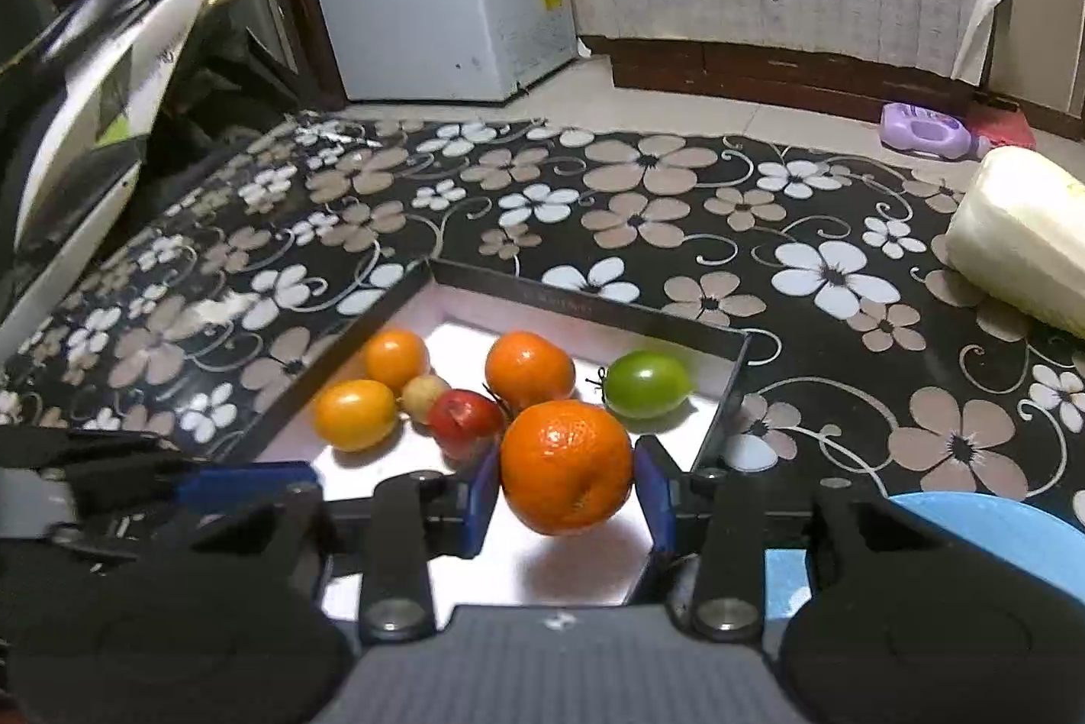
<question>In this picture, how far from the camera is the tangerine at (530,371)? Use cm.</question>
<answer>Around 23.1 centimetres.</answer>
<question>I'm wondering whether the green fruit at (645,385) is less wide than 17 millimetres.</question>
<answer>nope</answer>
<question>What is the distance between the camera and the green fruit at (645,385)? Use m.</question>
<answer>Estimated at 0.230 metres.</answer>
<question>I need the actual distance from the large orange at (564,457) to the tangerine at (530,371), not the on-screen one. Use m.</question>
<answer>0.098 metres</answer>
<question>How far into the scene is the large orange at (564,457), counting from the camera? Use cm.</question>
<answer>Roughly 13.5 centimetres.</answer>
